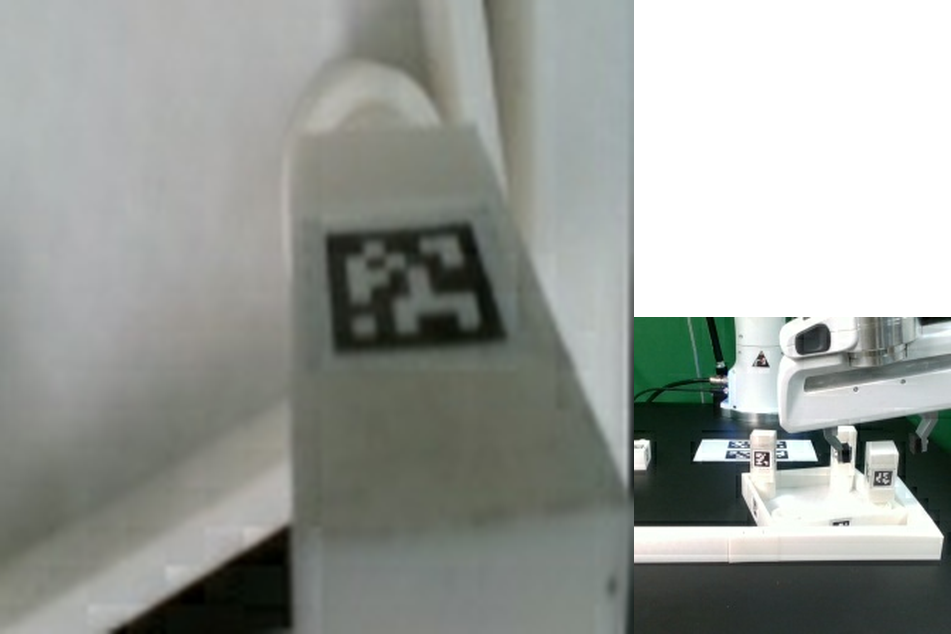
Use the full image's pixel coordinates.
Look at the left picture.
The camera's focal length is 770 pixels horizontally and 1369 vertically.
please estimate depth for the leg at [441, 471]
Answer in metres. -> 0.072 m
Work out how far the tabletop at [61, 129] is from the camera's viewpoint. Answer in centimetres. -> 16.0 cm
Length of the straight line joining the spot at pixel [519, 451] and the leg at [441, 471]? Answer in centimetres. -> 0.8 cm
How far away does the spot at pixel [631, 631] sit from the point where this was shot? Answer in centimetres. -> 18.7 cm
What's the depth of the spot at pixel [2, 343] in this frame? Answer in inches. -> 6.4 in
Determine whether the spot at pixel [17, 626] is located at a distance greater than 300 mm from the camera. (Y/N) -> N
